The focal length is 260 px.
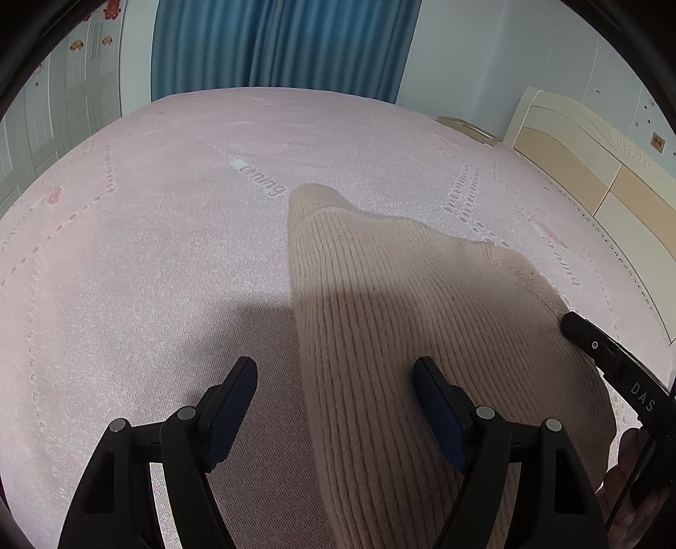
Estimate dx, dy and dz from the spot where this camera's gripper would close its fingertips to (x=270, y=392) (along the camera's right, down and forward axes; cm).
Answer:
(-3.8, 2.4, 1.1)

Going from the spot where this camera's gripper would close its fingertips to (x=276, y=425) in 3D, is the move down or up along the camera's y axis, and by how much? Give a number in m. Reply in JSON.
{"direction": "down", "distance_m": 0.039}

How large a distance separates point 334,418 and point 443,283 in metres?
0.110

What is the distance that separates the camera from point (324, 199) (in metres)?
0.197

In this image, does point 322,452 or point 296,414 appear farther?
point 296,414

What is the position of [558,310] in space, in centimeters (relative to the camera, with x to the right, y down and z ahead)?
(17.9, 1.4, 15.1)

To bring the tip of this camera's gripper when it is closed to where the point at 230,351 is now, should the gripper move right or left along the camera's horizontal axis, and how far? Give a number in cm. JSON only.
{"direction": "left", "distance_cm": 6.6}

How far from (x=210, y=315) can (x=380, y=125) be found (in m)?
0.720

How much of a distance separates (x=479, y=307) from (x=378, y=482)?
12.0 cm

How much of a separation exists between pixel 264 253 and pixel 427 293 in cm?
13.6

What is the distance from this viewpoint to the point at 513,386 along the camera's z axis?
111 millimetres

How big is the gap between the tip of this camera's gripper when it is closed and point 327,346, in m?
0.013

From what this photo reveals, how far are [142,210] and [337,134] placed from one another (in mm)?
419

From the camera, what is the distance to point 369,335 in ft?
0.408

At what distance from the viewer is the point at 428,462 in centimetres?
8.6

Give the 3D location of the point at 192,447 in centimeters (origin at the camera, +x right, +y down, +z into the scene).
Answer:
(-4.4, 4.8, 6.1)

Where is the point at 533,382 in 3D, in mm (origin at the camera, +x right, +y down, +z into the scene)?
(116, 52, 112)

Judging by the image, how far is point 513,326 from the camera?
0.140 m

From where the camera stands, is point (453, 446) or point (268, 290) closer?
point (453, 446)

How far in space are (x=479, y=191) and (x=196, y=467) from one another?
56.6 cm

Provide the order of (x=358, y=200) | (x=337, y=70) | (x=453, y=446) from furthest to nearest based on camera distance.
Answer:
(x=337, y=70) > (x=358, y=200) > (x=453, y=446)

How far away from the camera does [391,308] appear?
137 mm

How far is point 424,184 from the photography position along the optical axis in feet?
1.251

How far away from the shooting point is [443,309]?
0.475ft

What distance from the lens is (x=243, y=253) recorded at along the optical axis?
8.26 inches

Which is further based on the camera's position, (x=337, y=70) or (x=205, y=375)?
(x=337, y=70)

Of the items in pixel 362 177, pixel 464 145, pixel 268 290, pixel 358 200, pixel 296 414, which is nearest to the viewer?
pixel 296 414
